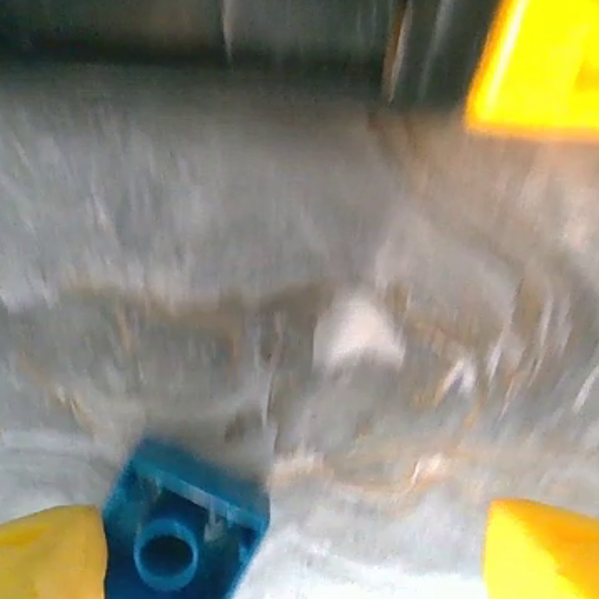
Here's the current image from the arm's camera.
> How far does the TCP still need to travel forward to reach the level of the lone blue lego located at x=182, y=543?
32 millimetres
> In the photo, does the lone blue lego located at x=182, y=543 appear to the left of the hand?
yes
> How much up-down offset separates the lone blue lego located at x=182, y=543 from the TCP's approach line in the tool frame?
down 35 millimetres
